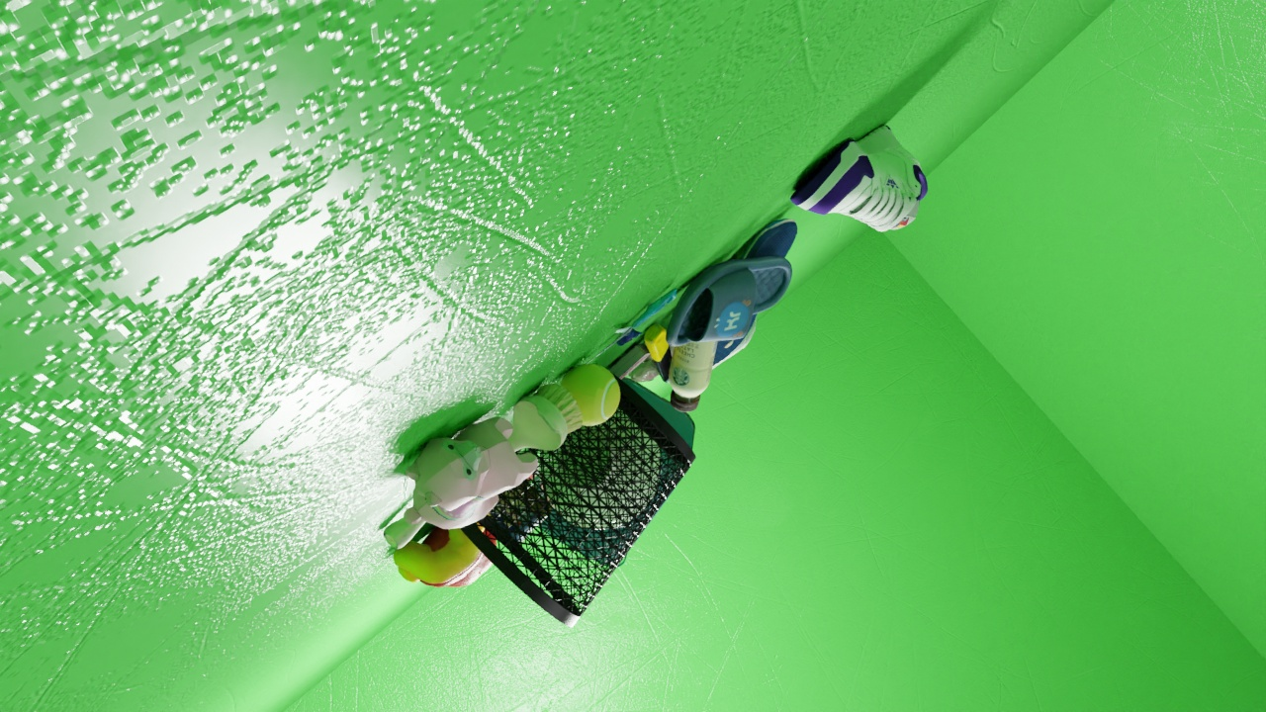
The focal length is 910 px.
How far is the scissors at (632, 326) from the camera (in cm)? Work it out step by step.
Edges: (582, 363), (682, 287)
Actual size across the view ≈ 13.5 cm
Size in pixels = √((682 - 582)² + (363 - 287)²) = 126 px
Distance from the camera = focal length × actual size / size in pixels = 910 × 13.5 / 126 = 97.5 cm
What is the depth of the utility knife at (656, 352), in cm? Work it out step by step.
Edges: (654, 324), (665, 380)
Actual size across the view ≈ 7.6 cm
Size in pixels = √((665 - 654)² + (380 - 324)²) = 57 px
Distance from the camera = focal length × actual size / size in pixels = 910 × 7.6 / 57 = 121.3 cm
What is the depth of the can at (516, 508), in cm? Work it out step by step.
Edges: (491, 533), (543, 487)
Actual size across the view ≈ 9.5 cm
Size in pixels = √((543 - 491)² + (533 - 487)²) = 69 px
Distance from the camera = focal length × actual size / size in pixels = 910 × 9.5 / 69 = 125.3 cm
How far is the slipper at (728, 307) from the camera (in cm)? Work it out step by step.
Edges: (668, 344), (788, 261)
Actual size across the view ≈ 17.5 cm
Size in pixels = √((788 - 668)² + (344 - 261)²) = 146 px
Distance from the camera = focal length × actual size / size in pixels = 910 × 17.5 / 146 = 109.1 cm
